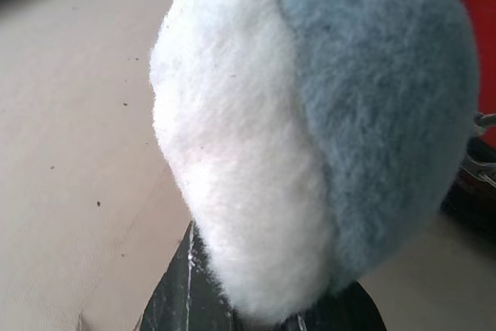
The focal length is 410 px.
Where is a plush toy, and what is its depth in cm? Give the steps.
Location: (321, 121)
Endpoints: (171, 169), (475, 44)
Apparent span = sqrt((475 - 171)**2 + (169 - 44)**2) = 329 px
Physical span ~ 4.7 cm
Distance from the camera = focal length * physical span / apparent span = 410 * 4.7 / 329 = 5.9 cm
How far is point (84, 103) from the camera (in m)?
0.165
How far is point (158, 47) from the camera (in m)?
0.066
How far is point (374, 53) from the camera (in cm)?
5.4
